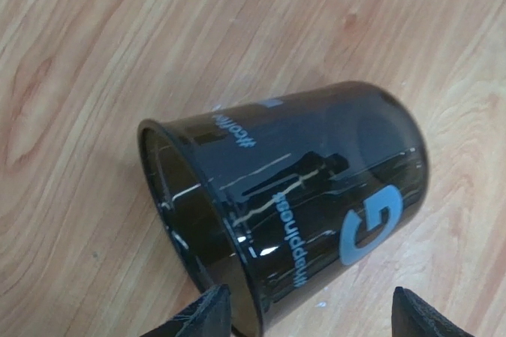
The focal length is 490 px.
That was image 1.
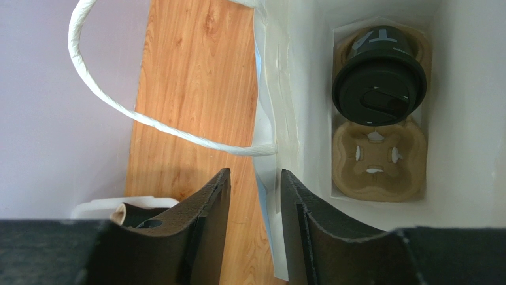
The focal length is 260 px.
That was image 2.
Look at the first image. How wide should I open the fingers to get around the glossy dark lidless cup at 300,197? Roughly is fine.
~3 inches
